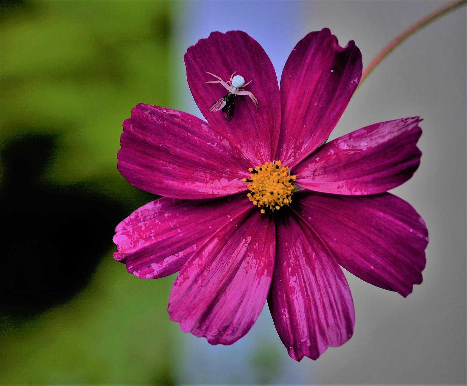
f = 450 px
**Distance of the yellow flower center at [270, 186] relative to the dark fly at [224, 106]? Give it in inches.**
Around 0.8 in

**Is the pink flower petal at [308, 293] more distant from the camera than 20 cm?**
Nope

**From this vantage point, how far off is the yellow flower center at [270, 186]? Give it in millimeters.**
Around 95 mm

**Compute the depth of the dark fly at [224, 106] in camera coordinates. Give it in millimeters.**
Around 95 mm

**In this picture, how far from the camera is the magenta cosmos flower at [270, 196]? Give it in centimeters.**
Around 9.5 cm

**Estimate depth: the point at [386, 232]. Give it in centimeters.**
Around 8.8 cm

